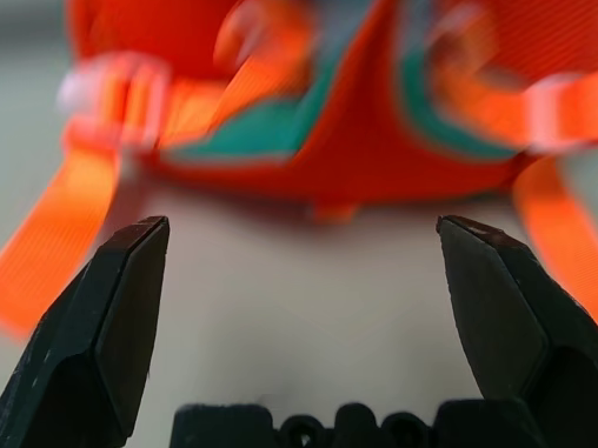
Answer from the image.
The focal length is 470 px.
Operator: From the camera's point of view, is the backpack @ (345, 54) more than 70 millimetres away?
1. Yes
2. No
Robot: 1. Yes
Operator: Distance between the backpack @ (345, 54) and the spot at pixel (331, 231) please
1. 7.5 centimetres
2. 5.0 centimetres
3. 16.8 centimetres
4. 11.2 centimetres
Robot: 4. 11.2 centimetres
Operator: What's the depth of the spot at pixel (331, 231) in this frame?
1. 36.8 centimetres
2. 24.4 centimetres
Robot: 2. 24.4 centimetres
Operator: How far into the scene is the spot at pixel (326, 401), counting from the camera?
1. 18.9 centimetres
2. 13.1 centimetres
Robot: 1. 18.9 centimetres
